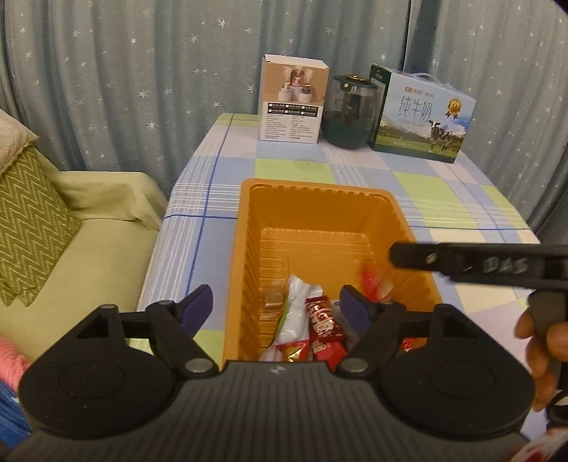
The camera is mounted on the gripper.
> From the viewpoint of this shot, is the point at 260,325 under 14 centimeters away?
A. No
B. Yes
A
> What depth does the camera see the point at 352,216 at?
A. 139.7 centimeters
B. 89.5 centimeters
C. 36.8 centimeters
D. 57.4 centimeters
C
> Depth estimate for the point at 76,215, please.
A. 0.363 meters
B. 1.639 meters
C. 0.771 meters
C
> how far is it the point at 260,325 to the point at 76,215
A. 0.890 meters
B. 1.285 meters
A
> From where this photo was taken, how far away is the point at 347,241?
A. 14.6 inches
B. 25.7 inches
A
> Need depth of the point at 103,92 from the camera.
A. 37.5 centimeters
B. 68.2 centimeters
B
